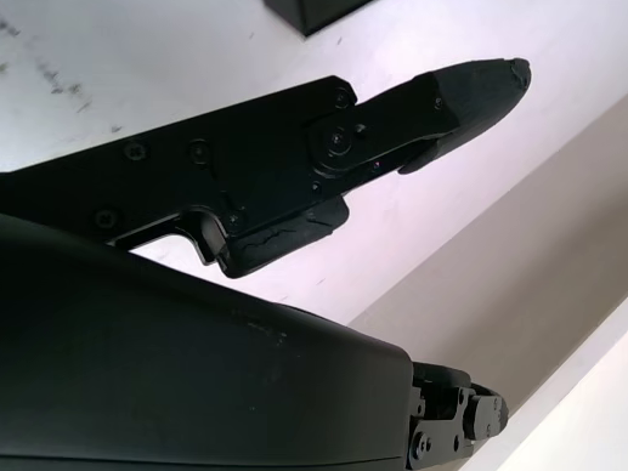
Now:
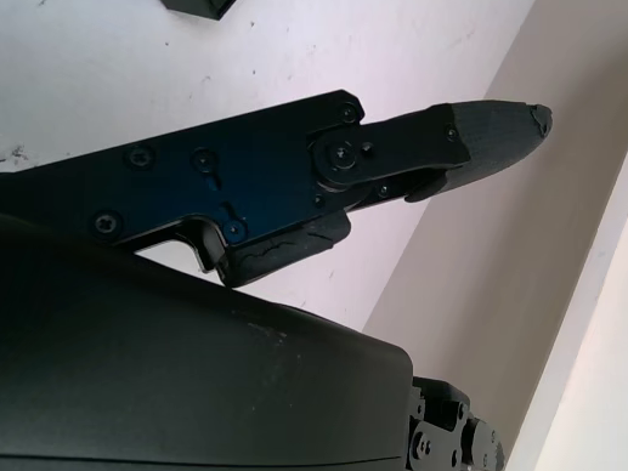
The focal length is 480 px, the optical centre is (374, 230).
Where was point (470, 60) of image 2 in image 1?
[535, 133]
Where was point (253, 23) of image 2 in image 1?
[340, 41]
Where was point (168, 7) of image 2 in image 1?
[267, 6]
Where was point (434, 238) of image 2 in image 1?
[435, 279]
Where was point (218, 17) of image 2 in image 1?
[306, 34]
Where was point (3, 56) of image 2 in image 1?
[102, 5]
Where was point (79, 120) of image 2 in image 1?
[147, 78]
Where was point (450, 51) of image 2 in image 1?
[518, 119]
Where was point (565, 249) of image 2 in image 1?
[553, 340]
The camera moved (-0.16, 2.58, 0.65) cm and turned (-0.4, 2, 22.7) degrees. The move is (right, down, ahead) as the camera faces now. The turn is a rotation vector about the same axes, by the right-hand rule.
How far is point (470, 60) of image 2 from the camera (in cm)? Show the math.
Same point in image 1: (535, 133)
Lens distortion: small
Corrected for the turn = (535, 133) rotated by (0.4, -2, -22.7) degrees = (467, 80)
Parallax in y = 80 - 60 = 20 px
Pixels from centre = 80 - 230 = -150 px
Depth = (focal length * move down - pixels from centre * move ahead) / parallax = (480 * 2.58 - (-150) * 0.65) / 20 = (1238.4 - (-97.5)) / 20 = 1335.9 / 20 = 66.8 cm
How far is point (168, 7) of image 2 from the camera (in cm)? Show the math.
Same point in image 1: (267, 6)
Lens distortion: small
Corrected for the turn = (267, 6) rotated by (0.4, -2, -22.7) degrees = (169, 62)
Parallax in y = 62 - 7 = 55 px
Pixels from centre = 62 - 230 = -168 px
Depth = (focal length * move down - pixels from centre * move ahead) / parallax = (480 * 2.58 - (-168) * 0.65) / 55 = (1238.4 - (-109.2)) / 55 = 1347.6 / 55 = 24.5 cm
